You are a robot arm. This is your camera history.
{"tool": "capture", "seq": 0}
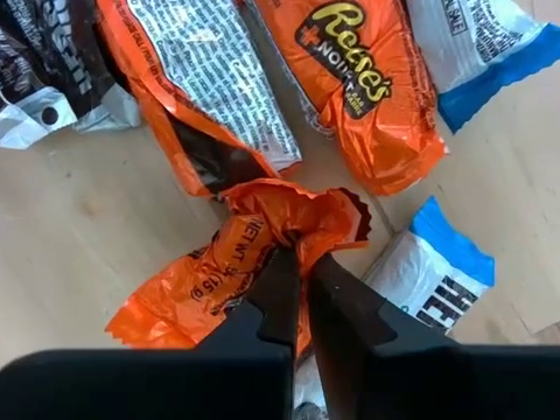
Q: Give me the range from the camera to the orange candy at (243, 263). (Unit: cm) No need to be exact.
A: ~10 cm
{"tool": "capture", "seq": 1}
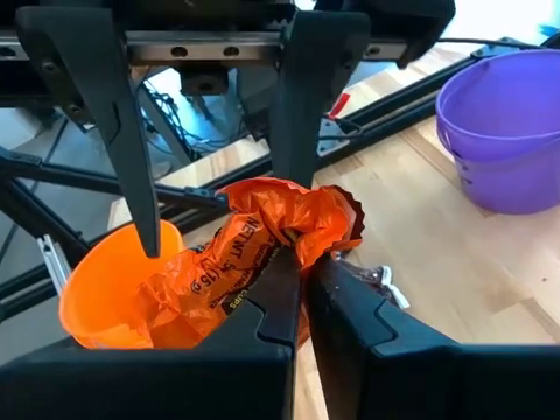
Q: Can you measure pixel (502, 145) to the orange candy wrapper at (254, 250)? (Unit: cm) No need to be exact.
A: ~31 cm
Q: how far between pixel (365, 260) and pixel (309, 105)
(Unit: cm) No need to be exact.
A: ~33 cm
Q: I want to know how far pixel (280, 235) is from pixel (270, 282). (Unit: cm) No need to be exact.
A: ~2 cm
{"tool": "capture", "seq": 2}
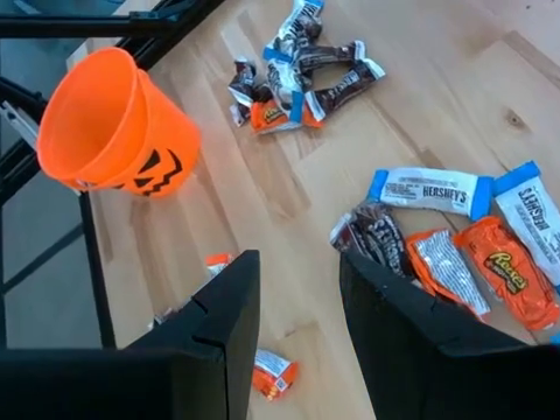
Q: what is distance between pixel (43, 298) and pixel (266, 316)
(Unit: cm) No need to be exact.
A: ~207 cm
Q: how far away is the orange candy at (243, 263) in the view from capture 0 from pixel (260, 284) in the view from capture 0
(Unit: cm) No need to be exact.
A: ~2 cm
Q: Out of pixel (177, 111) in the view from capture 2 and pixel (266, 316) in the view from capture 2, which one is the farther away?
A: Pixel (177, 111) in the view from capture 2
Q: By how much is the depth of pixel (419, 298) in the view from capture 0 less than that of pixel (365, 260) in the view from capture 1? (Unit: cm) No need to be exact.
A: 33 cm
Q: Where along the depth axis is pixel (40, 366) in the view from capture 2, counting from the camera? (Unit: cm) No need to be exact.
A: ~3 cm
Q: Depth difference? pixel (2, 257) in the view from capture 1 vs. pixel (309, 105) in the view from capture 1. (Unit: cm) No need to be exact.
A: ~262 cm
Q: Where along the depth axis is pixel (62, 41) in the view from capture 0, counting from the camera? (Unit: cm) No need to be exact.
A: ~10 cm
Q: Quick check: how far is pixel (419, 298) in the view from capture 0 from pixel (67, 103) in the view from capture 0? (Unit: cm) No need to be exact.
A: ~11 cm
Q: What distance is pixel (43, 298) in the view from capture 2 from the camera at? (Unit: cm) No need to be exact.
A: ~197 cm
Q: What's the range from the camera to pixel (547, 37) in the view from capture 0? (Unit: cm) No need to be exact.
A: ~9 cm
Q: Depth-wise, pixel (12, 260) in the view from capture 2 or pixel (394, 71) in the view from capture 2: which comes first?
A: Pixel (394, 71) in the view from capture 2
